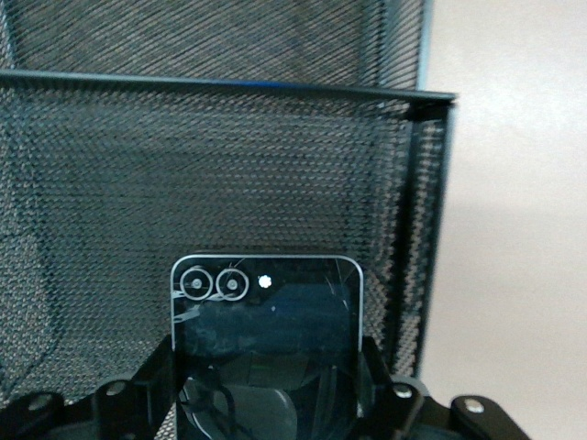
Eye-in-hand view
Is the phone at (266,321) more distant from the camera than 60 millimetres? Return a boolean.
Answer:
true
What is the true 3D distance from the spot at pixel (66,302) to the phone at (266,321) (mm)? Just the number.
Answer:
225
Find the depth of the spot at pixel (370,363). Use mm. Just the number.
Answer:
128
